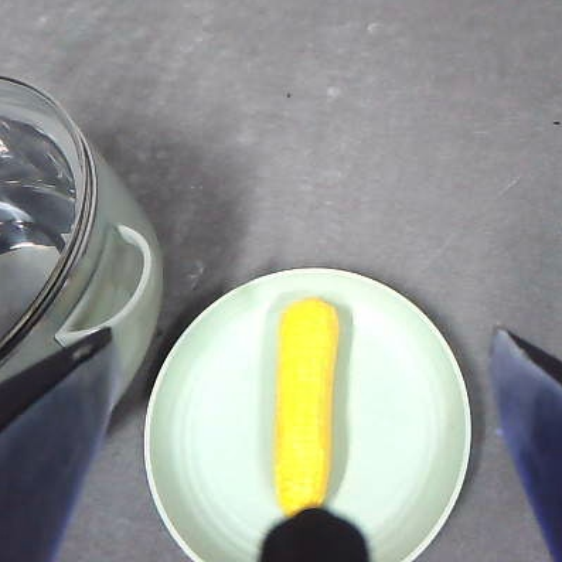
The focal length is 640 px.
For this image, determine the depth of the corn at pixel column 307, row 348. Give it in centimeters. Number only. 39.7
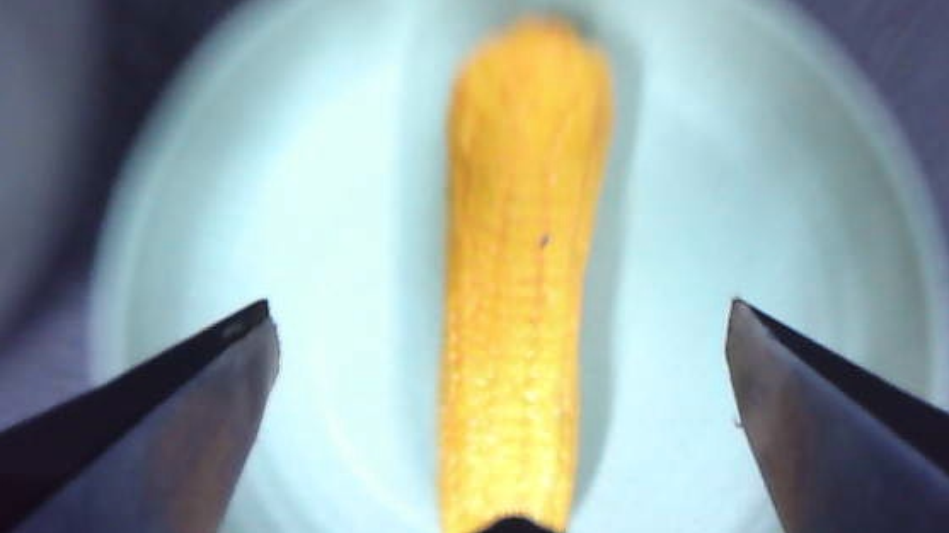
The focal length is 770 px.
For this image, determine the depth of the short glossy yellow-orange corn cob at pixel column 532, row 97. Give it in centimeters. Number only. 17.0
